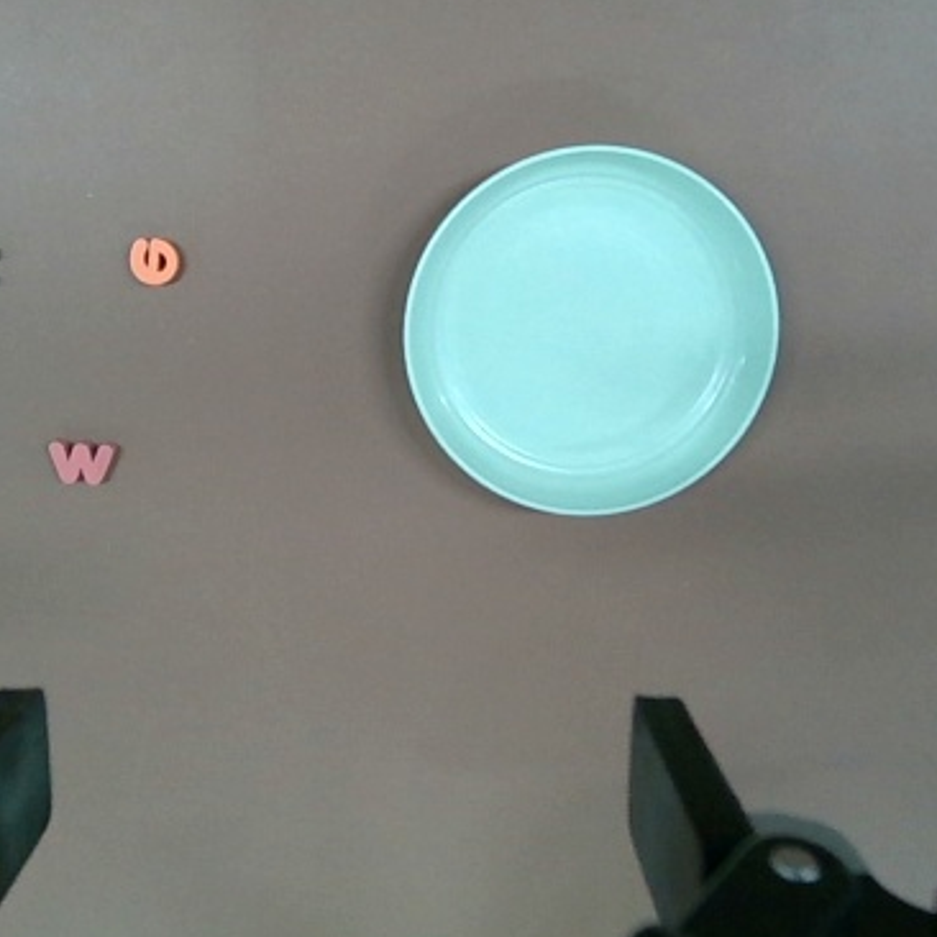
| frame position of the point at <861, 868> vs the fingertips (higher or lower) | Lower. |
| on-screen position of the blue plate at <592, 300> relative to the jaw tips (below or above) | Above. |
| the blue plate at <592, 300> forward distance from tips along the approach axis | 38.1 centimeters. |
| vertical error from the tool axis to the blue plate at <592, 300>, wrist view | Up: 4.7 centimeters. |
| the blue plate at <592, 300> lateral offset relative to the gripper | Right: 11.1 centimeters. |
